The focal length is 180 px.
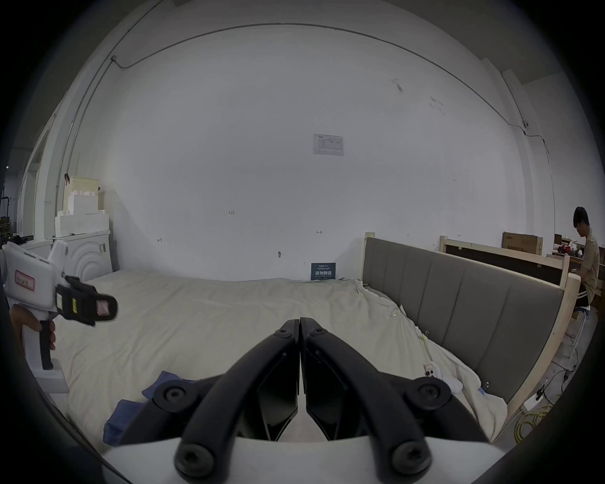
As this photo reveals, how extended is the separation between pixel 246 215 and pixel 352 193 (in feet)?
2.481

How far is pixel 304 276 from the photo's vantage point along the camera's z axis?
125.3 cm

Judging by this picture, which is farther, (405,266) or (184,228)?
(184,228)

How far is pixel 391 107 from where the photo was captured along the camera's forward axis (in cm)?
114.8

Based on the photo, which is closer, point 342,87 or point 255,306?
point 255,306

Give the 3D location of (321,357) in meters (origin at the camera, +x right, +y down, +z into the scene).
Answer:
(0.009, 0.052, 0.070)

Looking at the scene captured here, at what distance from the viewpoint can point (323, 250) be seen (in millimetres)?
1245

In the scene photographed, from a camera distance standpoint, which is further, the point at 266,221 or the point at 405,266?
the point at 266,221

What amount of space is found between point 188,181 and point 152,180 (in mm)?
391

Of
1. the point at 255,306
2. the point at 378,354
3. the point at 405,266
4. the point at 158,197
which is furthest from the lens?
the point at 158,197

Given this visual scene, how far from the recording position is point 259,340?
53.5 cm

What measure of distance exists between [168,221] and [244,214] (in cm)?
63.7

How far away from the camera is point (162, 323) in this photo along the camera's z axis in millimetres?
520

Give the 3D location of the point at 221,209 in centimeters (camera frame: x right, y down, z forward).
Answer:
(-56.1, -22.8, 115.1)

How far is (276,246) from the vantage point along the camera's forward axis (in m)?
1.213

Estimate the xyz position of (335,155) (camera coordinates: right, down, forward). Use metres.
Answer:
(0.233, -0.622, 1.173)

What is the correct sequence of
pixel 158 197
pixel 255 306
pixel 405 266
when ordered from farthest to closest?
1. pixel 158 197
2. pixel 255 306
3. pixel 405 266

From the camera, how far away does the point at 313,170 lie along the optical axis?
3.854 ft

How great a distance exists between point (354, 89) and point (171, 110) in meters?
1.588

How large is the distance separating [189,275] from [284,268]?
0.737 meters

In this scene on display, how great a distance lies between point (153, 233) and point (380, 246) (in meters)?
1.648

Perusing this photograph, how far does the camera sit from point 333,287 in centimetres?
104.1

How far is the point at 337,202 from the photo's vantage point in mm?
1215
